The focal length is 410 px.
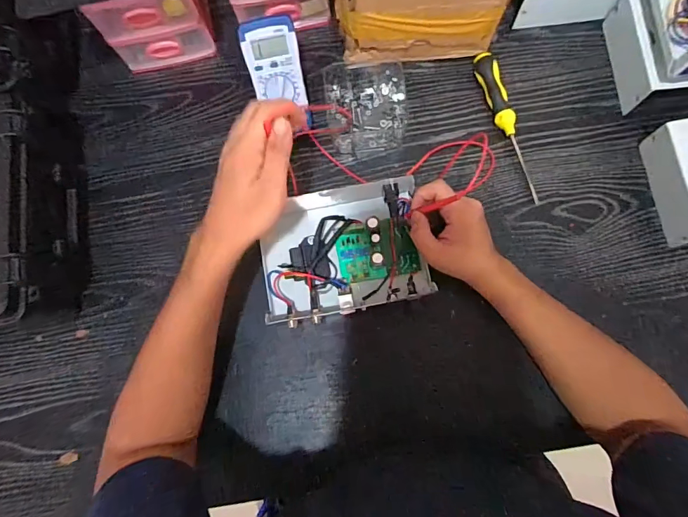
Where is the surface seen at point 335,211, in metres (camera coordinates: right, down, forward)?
(-0.012, -0.063, 0.556)

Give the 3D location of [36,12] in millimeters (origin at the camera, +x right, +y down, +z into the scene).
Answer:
(-352, -280, 471)

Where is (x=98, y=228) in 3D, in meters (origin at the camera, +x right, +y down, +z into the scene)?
(-0.329, -0.040, 0.553)

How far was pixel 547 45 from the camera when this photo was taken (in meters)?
0.59

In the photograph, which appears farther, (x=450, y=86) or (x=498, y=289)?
(x=450, y=86)

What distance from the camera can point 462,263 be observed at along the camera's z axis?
477 mm

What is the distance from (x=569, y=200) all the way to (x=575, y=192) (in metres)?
0.01

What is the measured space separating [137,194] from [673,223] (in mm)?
702

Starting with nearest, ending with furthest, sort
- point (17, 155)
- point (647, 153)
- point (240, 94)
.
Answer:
1. point (17, 155)
2. point (647, 153)
3. point (240, 94)

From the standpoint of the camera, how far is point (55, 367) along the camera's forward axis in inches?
21.59

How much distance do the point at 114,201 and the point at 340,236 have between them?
1.060 ft

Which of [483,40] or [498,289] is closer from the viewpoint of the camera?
[498,289]

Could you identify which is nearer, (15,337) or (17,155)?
(17,155)

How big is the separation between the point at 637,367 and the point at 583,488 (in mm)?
259

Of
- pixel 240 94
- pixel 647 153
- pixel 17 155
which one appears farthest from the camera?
pixel 240 94

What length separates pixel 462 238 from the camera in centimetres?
46.7

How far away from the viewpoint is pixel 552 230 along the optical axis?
536 mm

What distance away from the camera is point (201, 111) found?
61.5 centimetres

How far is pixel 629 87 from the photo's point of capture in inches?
21.29

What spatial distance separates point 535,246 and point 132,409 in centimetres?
50.0

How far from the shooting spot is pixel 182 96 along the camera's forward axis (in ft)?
2.03

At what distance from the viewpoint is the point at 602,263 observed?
1.725ft

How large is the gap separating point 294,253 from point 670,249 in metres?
0.47
